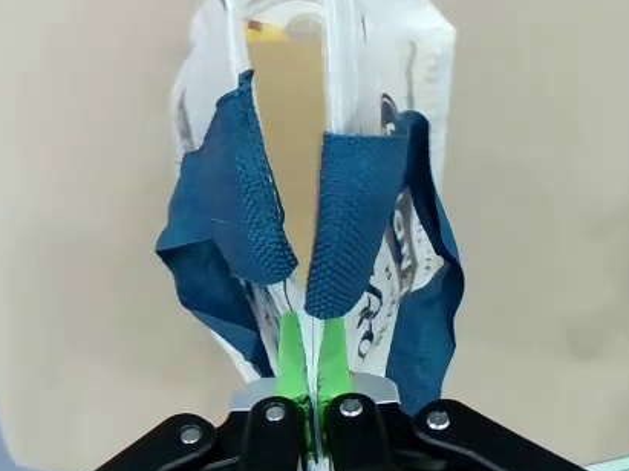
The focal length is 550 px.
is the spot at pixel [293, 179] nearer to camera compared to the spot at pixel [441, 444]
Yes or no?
No
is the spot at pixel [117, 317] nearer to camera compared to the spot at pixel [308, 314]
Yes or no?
No
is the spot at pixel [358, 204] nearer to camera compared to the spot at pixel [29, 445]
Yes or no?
Yes
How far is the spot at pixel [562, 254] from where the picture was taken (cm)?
Approx. 51.1 centimeters
